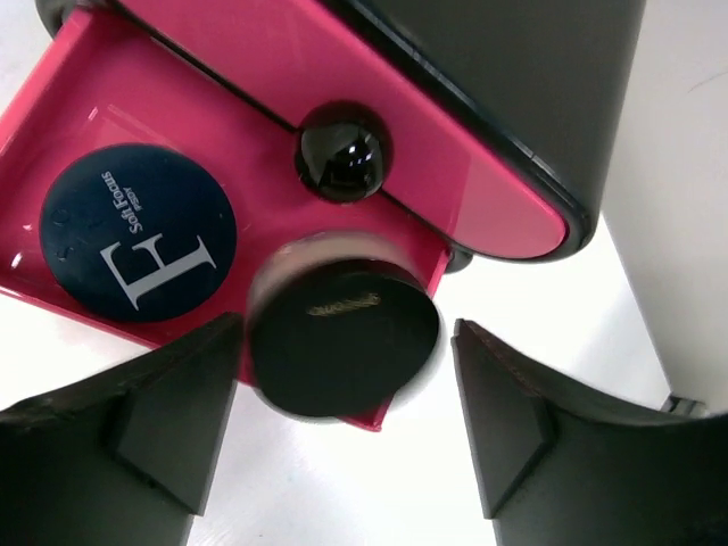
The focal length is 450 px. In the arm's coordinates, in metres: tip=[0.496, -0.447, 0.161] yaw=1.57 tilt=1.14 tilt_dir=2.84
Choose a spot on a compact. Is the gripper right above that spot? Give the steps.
Compact: at (138, 222)
Going straight down, the gripper lands at: (345, 327)
Gap right in the image ≈ -0.062 m
Gap up in the image ≈ 0.036 m
Image right, in the arm's axes = (cos(yaw), sin(yaw)) = (cos(1.57), sin(1.57)) = (0.001, 1.000)
Image up, in the arm's axes = (-sin(yaw), cos(yaw)) = (-1.000, 0.001)
Move = gap right × image right + gap up × image up = -0.062 × (0.001, 1.000) + 0.036 × (-1.000, 0.001) = (-0.036, -0.062) m
New position = tip + move = (0.496, -0.447) + (-0.036, -0.062) = (0.460, -0.509) m
Length of the move = √((-0.036)² + (-0.062)²) = 0.072 m
Lined up (within 0.02 m)? 0.072 ≥ 0.02, so no
